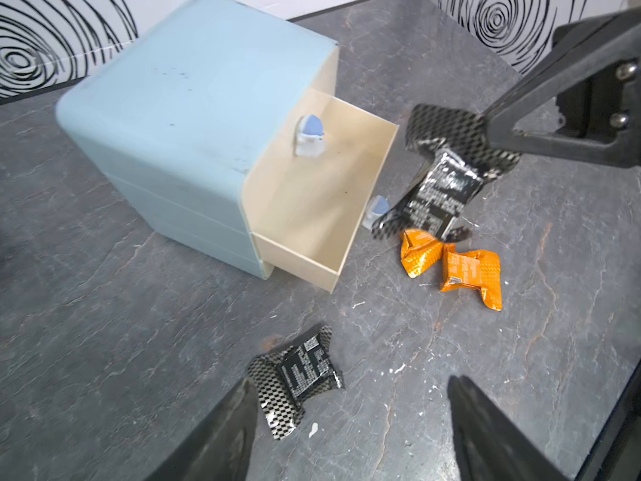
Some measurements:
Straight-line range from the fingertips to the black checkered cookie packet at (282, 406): 199 mm.
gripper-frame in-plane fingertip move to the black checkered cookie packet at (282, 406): Left by 62 mm and down by 161 mm.
